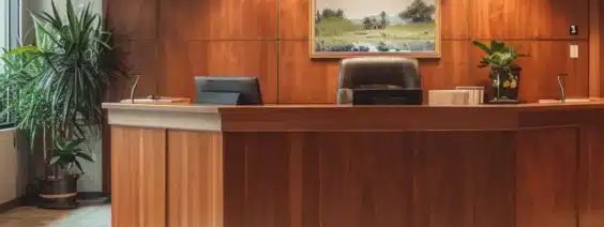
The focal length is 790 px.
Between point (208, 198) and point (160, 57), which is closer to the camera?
point (208, 198)

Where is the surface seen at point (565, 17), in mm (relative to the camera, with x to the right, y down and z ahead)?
(2669, -969, 7769)

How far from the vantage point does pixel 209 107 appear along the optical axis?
4434mm

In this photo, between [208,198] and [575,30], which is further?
[575,30]

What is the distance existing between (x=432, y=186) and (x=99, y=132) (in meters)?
4.54

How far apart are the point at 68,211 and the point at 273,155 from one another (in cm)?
370

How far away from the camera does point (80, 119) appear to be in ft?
25.6

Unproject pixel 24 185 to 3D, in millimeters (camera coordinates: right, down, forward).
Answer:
(-2716, 707, 8024)

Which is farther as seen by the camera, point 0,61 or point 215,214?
point 0,61

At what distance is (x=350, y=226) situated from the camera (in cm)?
447

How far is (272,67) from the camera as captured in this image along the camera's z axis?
7891mm

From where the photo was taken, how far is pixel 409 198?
4.45 m

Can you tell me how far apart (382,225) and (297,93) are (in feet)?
11.7

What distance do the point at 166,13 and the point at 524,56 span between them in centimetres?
359

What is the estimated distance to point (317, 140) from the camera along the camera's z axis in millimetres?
4431

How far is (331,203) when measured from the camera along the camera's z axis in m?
4.46

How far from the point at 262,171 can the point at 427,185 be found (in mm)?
934

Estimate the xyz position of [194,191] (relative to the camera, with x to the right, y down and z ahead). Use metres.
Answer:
(-0.62, 0.45, 4.66)

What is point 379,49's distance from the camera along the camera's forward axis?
310 inches

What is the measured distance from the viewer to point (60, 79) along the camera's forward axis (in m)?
7.41

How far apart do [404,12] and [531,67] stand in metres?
1.41
